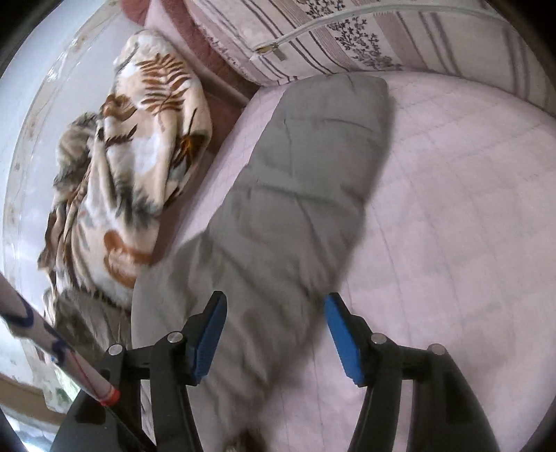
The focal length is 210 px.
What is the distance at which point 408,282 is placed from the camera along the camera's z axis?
133 mm

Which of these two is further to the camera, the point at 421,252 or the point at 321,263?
the point at 321,263

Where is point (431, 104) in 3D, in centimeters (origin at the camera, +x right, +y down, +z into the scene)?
(15.2, -13.2, 13.5)

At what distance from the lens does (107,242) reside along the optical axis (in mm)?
328

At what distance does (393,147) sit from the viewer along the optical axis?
0.158m

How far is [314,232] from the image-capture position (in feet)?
0.586

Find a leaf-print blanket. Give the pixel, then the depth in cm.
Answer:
(138, 156), 30.4 cm

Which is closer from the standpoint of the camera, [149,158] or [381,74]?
[381,74]

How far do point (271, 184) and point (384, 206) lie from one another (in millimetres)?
109

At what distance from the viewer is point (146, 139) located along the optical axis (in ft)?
1.020

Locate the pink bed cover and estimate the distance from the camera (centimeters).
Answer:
(451, 208), 11.9 centimeters

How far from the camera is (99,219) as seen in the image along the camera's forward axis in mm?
323

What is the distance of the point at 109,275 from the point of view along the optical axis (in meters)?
0.346

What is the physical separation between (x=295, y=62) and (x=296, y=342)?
0.336 m

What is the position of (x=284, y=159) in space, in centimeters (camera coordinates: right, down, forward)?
(0.9, -8.1, 20.5)

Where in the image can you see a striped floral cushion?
(347, 38)

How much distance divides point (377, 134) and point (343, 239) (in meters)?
0.105

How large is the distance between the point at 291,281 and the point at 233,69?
38.9 cm

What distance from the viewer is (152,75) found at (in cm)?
25.7

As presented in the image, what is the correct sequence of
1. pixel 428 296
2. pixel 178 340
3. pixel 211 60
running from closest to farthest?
pixel 178 340, pixel 428 296, pixel 211 60
